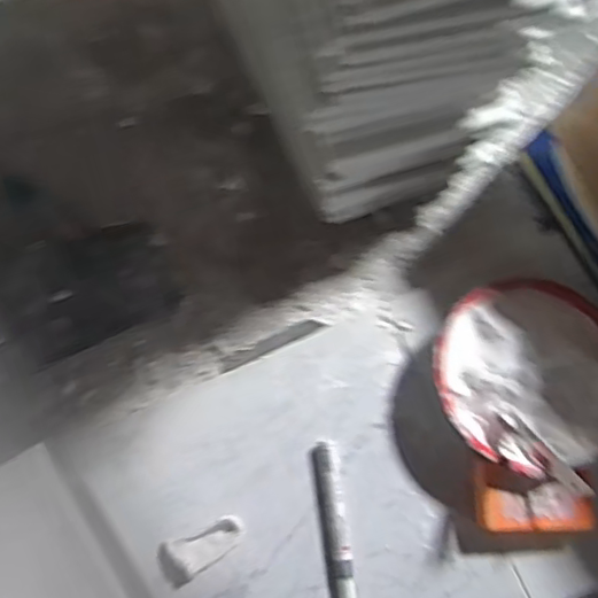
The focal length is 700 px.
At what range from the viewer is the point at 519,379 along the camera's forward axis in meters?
0.600

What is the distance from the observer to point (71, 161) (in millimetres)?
679

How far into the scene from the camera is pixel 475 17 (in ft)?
1.490

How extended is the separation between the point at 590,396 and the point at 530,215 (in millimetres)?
199

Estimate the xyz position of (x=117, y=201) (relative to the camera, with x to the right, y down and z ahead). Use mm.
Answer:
(-180, -95, 686)

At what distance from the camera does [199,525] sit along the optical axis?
57.9 cm

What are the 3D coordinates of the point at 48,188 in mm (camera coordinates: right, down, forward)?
(-242, -106, 668)

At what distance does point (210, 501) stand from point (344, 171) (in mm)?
296

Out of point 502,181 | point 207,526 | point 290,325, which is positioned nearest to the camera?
point 207,526

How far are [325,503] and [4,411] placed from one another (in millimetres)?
289

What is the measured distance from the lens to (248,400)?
619mm

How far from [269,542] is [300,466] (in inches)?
2.74

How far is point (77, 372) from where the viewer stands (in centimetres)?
60.7

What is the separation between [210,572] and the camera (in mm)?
564

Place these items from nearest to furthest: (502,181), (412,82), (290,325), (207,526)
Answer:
(412,82) → (207,526) → (290,325) → (502,181)

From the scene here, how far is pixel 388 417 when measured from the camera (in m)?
0.621

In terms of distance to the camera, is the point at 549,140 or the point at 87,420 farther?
the point at 549,140

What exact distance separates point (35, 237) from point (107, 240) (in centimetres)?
6.8

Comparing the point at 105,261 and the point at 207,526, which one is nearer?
the point at 207,526

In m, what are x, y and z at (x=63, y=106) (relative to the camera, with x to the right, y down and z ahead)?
(-0.234, -0.190, 0.692)

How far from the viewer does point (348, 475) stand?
1.983 ft

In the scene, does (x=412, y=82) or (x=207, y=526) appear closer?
(x=412, y=82)

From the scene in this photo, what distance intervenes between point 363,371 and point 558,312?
174 mm
